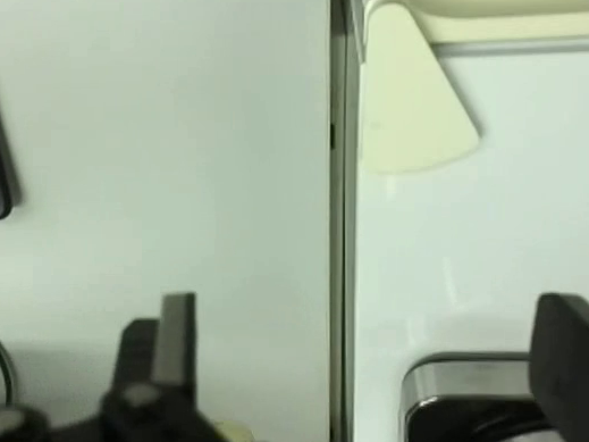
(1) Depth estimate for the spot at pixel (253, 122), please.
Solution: 27.6 inches
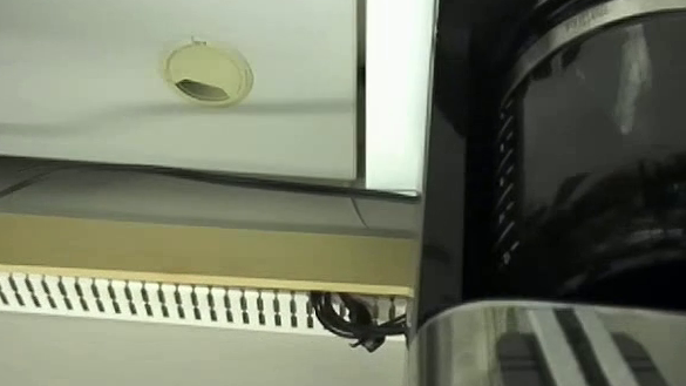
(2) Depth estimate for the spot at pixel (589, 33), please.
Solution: 13.9 inches
